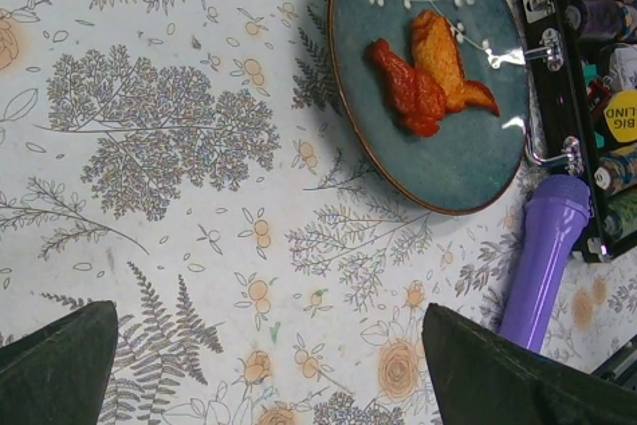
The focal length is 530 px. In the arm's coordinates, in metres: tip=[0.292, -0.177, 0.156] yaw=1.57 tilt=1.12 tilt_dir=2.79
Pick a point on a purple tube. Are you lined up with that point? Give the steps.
Purple tube: pixel (558, 208)
Going straight down, the gripper lands at: (115, 316)
Error right in the picture ≈ 0.346 m
Error up in the picture ≈ 0.091 m
Picture right, in the arm's axes = (cos(yaw), sin(yaw)) = (cos(1.57), sin(1.57)) = (0.001, 1.000)
Picture up, in the arm's axes = (-sin(yaw), cos(yaw)) = (-1.000, 0.001)
Move = error right × picture right + error up × picture up = 0.346 × (0.001, 1.000) + 0.091 × (-1.000, 0.001) = (-0.091, 0.346) m
Target = tip + move = (0.292, -0.177) + (-0.091, 0.346) = (0.201, 0.169) m
Length of the move = √((-0.091)² + 0.346²) = 0.358 m
Lined up (within 0.02 m)? 0.358 ≥ 0.02, so no
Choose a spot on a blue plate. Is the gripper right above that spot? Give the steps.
Blue plate: pixel (453, 170)
Going straight down, the gripper lands at: (115, 316)
Error right in the picture ≈ 0.240 m
Error up in the picture ≈ 0.110 m
Picture right, in the arm's axes = (cos(yaw), sin(yaw)) = (cos(1.57), sin(1.57)) = (0.001, 1.000)
Picture up, in the arm's axes = (-sin(yaw), cos(yaw)) = (-1.000, 0.001)
Move = error right × picture right + error up × picture up = 0.240 × (0.001, 1.000) + 0.110 × (-1.000, 0.001) = (-0.110, 0.240) m
Target = tip + move = (0.292, -0.177) + (-0.110, 0.240) = (0.182, 0.063) m
Length of the move = √((-0.110)² + 0.240²) = 0.264 m
Lined up (within 0.02 m)? 0.264 ≥ 0.02, so no
